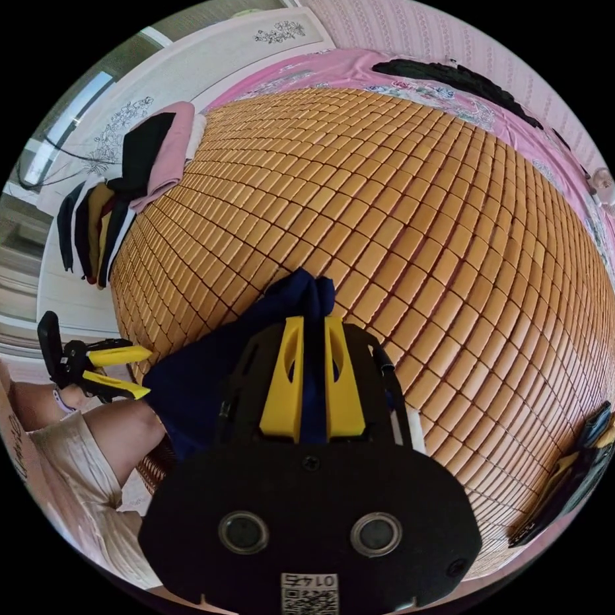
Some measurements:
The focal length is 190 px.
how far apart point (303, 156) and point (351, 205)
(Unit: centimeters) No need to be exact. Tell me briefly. Looks like 14 centimetres.
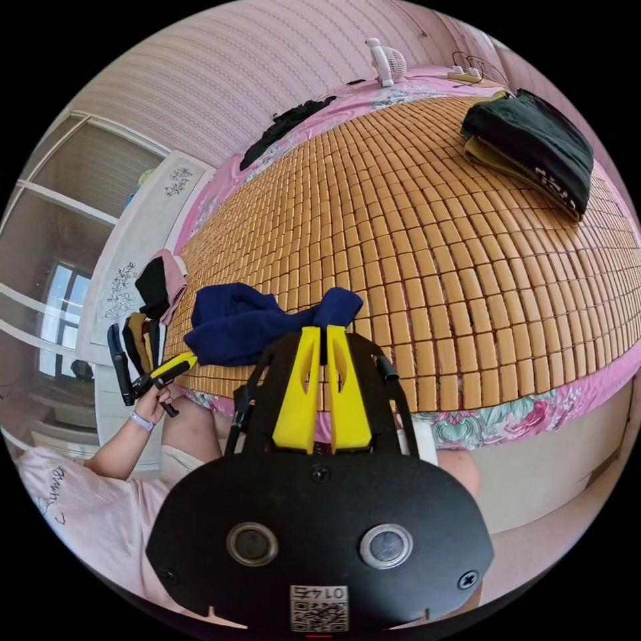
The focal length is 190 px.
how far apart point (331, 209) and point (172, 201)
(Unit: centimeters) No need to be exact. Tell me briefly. Looks like 163 centimetres.
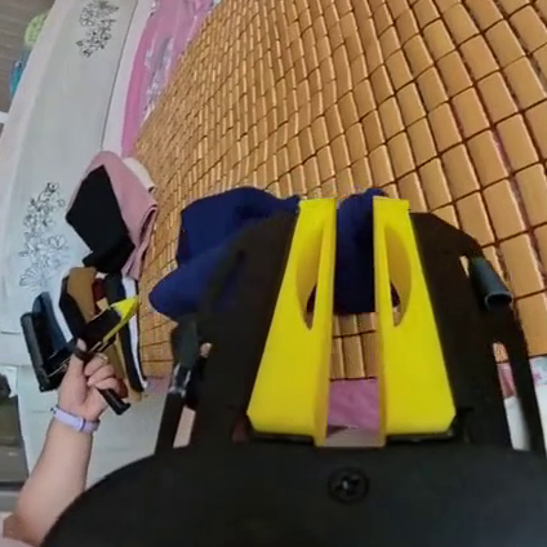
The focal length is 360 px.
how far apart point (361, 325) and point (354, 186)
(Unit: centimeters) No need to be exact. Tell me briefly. Looks like 14 centimetres.
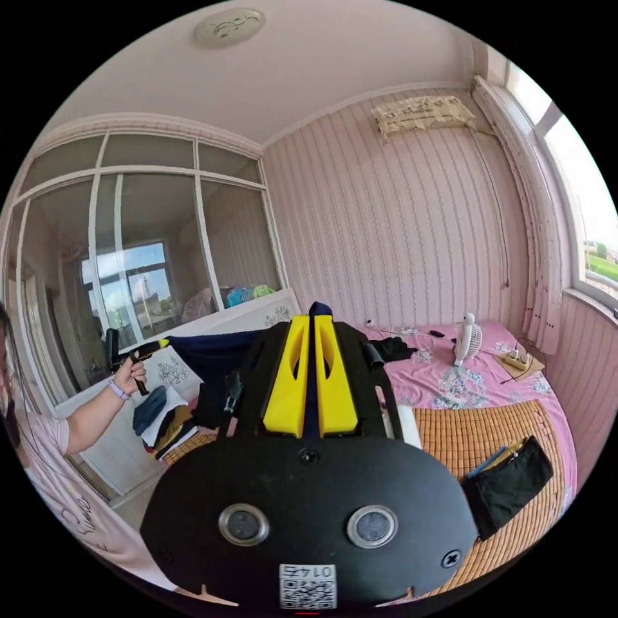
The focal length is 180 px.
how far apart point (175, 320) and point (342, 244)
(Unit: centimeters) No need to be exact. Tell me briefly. Looks like 177 centimetres.
